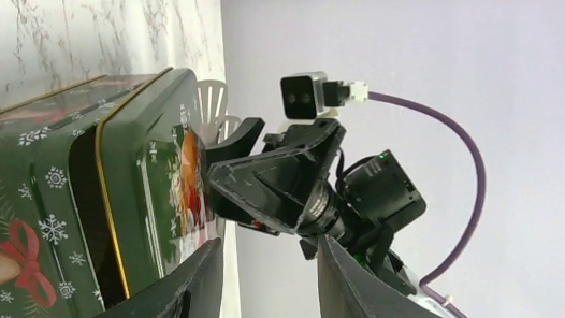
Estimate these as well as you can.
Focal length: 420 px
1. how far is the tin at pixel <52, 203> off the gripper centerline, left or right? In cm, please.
Left by 7 cm.
